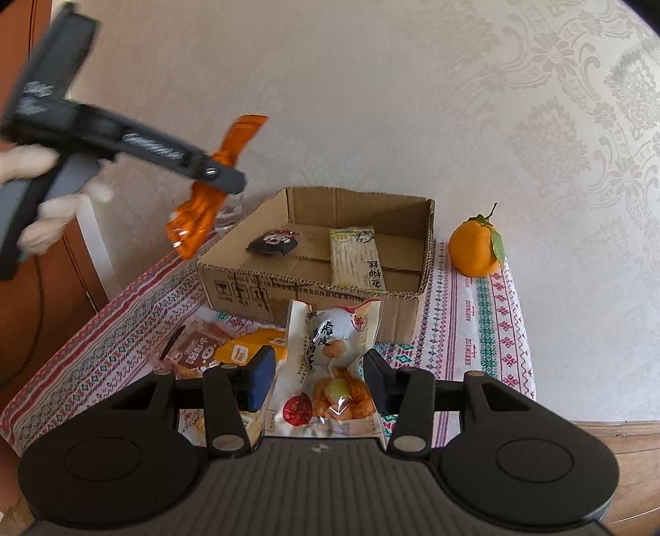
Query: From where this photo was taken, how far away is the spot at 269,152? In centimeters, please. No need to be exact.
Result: 50 centimeters
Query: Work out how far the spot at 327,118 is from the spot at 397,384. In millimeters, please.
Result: 454 millimeters
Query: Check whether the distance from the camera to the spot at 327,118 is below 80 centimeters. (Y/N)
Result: Y
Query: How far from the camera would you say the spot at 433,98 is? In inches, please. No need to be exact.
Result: 14 inches
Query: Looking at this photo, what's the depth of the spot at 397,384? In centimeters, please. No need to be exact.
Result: 10 centimeters
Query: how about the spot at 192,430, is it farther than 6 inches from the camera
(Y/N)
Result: Y
